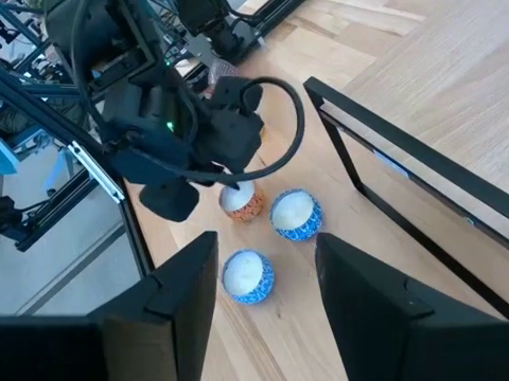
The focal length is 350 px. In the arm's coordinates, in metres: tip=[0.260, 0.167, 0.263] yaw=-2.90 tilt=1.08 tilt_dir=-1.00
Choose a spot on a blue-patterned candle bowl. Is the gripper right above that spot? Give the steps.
Blue-patterned candle bowl: at (247, 276)
Spot straight below the gripper: (418, 368)
Offset right in the picture: about -0.152 m
Offset up in the picture: about 0.105 m
Picture right, in the arm's axes = (cos(yaw), sin(yaw)) = (cos(-2.90), sin(-2.90)) = (-0.971, -0.239)
Picture up, in the arm's axes = (-sin(yaw), cos(yaw)) = (0.239, -0.971)
Move = offset right * picture right + offset up * picture up = -0.152 * (-0.971, -0.239) + 0.105 * (0.239, -0.971) = (0.173, -0.066) m
New position = tip + move = (0.260, 0.167) + (0.173, -0.066) = (0.433, 0.101) m
Distance to move = sqrt(0.173^2 + (-0.066)^2) = 0.185 m
Lined up (within 0.02 m)? 0.185 >= 0.02, so no
